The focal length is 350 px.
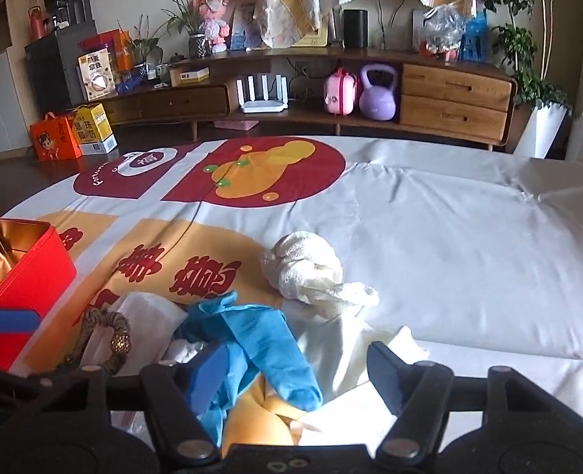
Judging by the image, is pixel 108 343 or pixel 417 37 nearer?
pixel 108 343

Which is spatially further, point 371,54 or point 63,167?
point 63,167

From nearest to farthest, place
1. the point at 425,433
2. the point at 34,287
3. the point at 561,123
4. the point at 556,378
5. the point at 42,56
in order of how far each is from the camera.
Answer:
the point at 425,433 < the point at 556,378 < the point at 34,287 < the point at 561,123 < the point at 42,56

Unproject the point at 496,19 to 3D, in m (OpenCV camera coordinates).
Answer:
(0.975, -1.089, 1.240)

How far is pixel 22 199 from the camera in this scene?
1667 millimetres

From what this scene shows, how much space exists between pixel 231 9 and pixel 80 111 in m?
1.081

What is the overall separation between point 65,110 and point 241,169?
88.00 inches

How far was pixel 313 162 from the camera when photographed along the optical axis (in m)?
0.480

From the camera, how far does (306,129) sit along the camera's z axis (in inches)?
72.48

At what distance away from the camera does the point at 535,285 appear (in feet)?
0.890

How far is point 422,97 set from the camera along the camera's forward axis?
1395 millimetres

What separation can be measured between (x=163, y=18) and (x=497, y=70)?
6.260 ft

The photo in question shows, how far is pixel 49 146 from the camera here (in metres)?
1.999

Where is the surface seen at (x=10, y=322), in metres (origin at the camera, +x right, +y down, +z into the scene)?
(-0.204, 0.056, 0.186)

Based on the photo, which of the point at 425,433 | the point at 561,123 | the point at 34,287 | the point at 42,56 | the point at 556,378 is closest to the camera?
the point at 425,433

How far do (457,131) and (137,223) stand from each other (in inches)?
58.28

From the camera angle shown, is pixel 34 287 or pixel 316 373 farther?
pixel 34 287

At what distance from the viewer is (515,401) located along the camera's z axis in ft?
0.228

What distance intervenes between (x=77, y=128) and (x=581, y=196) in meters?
2.417

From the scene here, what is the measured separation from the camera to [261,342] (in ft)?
0.604

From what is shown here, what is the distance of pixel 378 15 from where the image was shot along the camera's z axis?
59.76 inches

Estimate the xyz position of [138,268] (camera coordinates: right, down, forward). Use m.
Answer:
(-0.150, 0.029, 0.319)

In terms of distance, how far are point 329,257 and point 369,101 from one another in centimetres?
144.5
